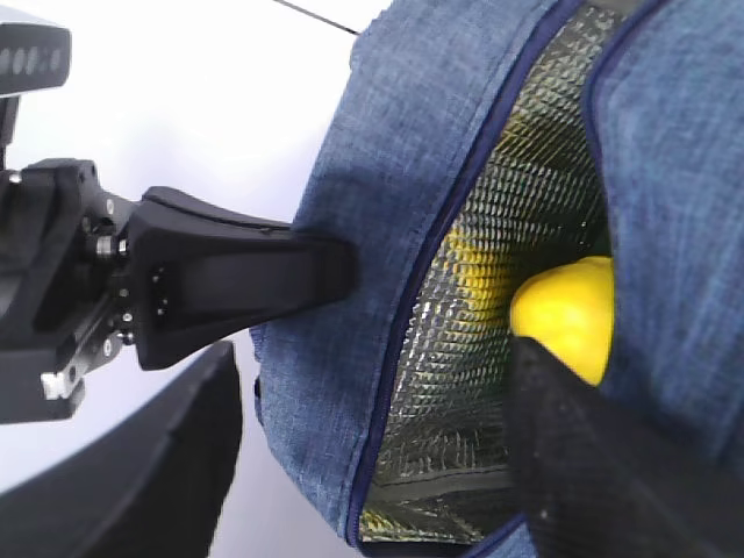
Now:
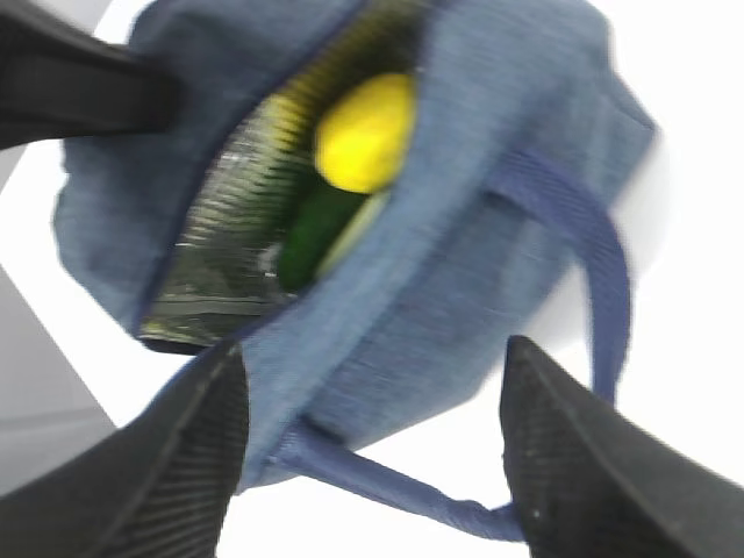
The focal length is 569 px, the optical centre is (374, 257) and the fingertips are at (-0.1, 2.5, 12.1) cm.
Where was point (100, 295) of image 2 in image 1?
[311, 493]
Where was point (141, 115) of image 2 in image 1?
[317, 287]
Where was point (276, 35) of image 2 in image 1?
[425, 169]
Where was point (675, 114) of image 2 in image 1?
out of view
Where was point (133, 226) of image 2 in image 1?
[334, 407]
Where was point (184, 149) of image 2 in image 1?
[372, 312]
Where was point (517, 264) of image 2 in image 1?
out of view
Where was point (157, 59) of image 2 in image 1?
[318, 228]
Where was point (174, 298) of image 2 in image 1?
[408, 477]
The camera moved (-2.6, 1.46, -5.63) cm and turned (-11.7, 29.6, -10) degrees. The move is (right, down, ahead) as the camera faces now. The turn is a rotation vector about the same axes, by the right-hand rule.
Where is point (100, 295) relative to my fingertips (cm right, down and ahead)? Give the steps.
In image 1: (311, 493)
Lens distortion: small
With the camera's turn undone = (311, 493) rotated by (11.7, -29.6, 10) degrees = (-61, 357)
Shift in x = -61 - 100 = -161 px
Pixels from centre = -61 - 374 = -435 px
Depth = (focal length * move right - pixels from centre * move ahead) / shift = (569 * (-2.6) - (-435) * (-5.63)) / (-161) = (-1479.4 - 2449.05) / (-161) = -3928.45 / (-161) = 24.4 cm
Right of the camera ~ -11.6 cm
Down from the camera ~ 1.6 cm
From the fingertips = (right, down, depth) - fingertips = (-11.6, 1.6, 24.4) - (-0.1, 2.5, 12.1) = (-11.5, -0.9, 12.3) cm
If I closed now, would that point be between the fingertips? no
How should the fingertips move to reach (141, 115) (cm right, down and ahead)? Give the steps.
In image 1: (317, 287)
Lens distortion: small
With the camera's turn undone = (317, 287) rotated by (11.7, -29.6, 10) degrees = (-26, 118)
Shift in x = -26 - 141 = -167 px
Pixels from centre = -26 - 374 = -400 px
Depth = (focal length * move right - pixels from centre * move ahead) / shift = (569 * (-2.6) - (-400) * (-5.63)) / (-167) = (-1479.4 - 2252) / (-167) = -3731.4 / (-167) = 22.3 cm
Right of the camera = (x - centre x) * depth / focal length = (141 - 374) * 22.3 / 569 = -9.1 cm
Down from the camera = (y - centre y) * depth / focal length = (115 - 257) * 22.3 / 569 = -5.6 cm
From the fingertips = (right, down, depth) - fingertips = (-9.1, -5.6, 22.3) - (-0.1, 2.5, 12.1) = (-9.0, -8.1, 10.2) cm
If I closed now, would that point be between the fingertips? no
